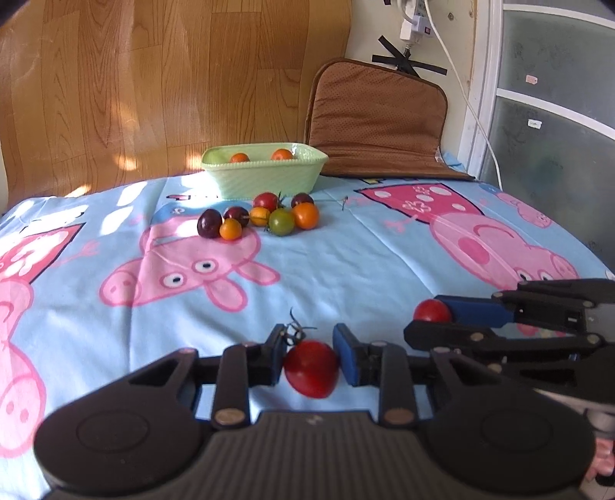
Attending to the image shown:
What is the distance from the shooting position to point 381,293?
226 millimetres

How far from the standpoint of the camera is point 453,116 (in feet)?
2.166

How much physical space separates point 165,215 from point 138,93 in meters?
0.296

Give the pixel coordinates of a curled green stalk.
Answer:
(295, 334)

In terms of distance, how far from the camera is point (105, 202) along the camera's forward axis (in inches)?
14.29

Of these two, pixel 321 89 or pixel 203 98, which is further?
pixel 321 89

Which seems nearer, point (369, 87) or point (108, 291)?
point (108, 291)

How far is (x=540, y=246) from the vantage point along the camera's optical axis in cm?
32.7

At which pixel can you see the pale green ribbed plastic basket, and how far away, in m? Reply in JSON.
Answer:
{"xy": [265, 173], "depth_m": 0.347}

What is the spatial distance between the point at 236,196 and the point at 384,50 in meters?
0.489

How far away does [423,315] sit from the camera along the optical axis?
0.164m

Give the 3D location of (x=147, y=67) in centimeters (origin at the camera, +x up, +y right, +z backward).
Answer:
(35.5, -30.2, -35.9)

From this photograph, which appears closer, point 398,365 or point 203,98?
point 398,365

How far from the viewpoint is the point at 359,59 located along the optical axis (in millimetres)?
499

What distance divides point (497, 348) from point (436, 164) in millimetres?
654

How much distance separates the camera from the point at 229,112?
480mm

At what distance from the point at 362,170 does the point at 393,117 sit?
220mm

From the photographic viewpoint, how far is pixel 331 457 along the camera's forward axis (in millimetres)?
47

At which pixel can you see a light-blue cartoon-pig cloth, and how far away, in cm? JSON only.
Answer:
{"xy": [346, 265], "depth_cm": 25.4}

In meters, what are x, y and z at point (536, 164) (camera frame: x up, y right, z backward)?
(0.251, 0.555, -0.525)
